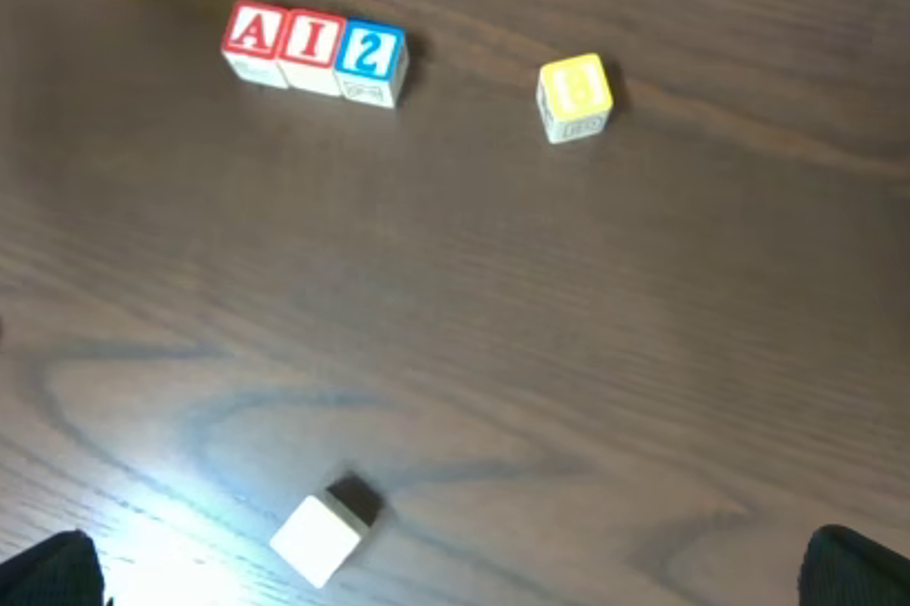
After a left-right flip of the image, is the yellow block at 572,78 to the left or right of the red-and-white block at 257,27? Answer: Left.
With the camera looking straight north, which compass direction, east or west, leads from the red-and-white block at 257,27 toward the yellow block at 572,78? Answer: East.
